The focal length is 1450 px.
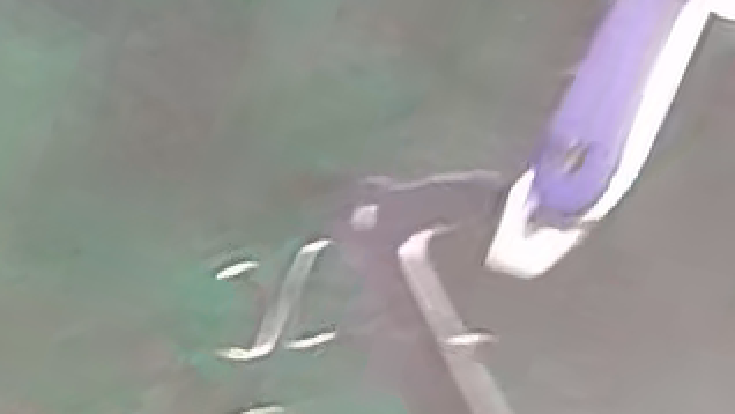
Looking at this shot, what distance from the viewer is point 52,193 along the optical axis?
0.467 m

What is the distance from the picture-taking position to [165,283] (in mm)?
464

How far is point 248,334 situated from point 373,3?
120mm

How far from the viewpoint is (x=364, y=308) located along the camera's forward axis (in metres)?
0.466

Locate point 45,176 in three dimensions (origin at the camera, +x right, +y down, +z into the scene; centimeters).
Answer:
(-10.5, -1.0, 46.8)

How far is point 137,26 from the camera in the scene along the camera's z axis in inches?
18.91

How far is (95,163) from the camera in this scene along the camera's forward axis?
1.548 ft

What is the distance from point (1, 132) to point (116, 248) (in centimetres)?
5.5

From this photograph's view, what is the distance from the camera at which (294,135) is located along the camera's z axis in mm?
479

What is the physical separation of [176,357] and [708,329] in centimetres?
17.0

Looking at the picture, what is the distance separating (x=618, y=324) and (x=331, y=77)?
0.122m

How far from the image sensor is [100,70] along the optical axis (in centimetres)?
47.8

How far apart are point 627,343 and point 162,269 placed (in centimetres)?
15.0

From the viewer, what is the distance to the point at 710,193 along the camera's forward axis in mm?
485

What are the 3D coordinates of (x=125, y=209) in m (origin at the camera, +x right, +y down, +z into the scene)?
(-0.078, 0.001, 0.469)

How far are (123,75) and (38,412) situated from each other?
0.114m

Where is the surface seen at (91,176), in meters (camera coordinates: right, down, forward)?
(-0.090, -0.010, 0.470)

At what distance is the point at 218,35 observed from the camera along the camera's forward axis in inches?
18.98
